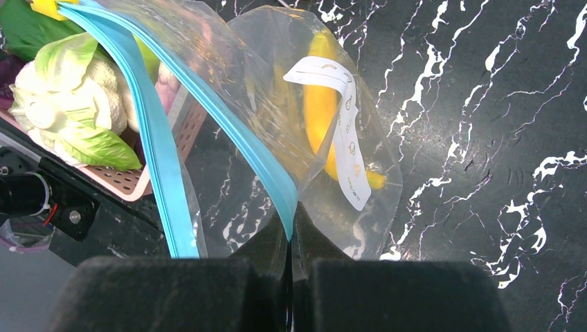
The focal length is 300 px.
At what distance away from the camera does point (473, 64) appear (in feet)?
1.033

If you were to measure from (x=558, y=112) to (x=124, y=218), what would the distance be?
54.8cm

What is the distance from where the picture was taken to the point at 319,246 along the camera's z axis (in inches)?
3.54

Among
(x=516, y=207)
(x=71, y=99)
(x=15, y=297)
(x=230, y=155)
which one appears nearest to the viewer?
(x=71, y=99)

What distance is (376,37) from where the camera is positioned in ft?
1.103

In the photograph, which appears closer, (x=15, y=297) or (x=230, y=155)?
(x=230, y=155)

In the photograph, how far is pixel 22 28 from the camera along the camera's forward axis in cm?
36.0

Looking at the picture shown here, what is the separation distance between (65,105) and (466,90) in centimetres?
41.0

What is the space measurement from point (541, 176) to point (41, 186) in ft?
2.092

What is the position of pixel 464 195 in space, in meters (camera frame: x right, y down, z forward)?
(0.185, 0.029, 0.325)

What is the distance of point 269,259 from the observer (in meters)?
0.079

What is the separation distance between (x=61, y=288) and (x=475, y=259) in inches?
23.15

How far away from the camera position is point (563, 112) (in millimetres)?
299

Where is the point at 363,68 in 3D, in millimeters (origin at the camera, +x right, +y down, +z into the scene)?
(79, -114, 342)

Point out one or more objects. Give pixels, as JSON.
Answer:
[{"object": "teal-blue zipper", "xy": [156, 159]}]

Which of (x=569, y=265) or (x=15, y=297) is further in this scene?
(x=15, y=297)

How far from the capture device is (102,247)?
0.443m

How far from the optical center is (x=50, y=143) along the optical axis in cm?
30.9
